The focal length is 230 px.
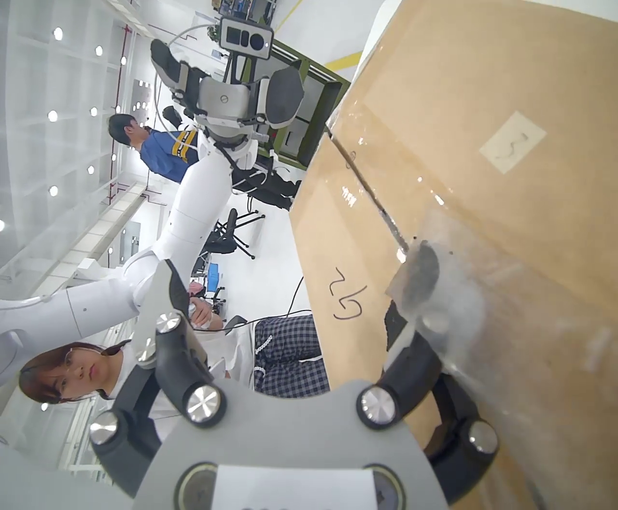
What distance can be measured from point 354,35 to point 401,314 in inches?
92.53

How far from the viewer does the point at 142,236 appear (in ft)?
17.71

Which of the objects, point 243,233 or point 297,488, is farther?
point 243,233

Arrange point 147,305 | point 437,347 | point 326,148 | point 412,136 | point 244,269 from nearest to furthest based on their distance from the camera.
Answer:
point 437,347 < point 147,305 < point 412,136 < point 326,148 < point 244,269

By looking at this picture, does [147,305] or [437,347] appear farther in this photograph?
[147,305]

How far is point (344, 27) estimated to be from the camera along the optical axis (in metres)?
1.89

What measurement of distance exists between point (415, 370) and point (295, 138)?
1691 millimetres

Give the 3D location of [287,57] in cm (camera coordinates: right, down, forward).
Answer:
(-8.1, -109.1, 129.7)

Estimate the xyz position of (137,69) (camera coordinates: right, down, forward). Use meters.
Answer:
(-3.918, -4.201, 5.185)

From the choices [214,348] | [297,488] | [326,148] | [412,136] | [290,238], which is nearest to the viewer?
[297,488]

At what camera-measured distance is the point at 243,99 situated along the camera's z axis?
0.26 m

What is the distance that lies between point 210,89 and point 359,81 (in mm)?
165

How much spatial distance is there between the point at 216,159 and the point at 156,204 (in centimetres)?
626.3

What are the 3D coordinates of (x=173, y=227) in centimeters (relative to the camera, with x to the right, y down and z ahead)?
(-20.8, -2.7, 37.1)

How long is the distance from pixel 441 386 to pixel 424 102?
157mm

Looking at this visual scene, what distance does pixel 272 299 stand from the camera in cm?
211.5

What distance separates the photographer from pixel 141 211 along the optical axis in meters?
5.43

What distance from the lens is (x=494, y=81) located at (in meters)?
0.10

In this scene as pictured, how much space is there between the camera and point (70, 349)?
2.166ft

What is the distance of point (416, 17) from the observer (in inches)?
5.77

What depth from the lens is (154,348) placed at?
8.0cm

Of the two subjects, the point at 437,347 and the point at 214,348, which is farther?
the point at 214,348

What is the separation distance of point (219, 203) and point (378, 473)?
0.39 metres
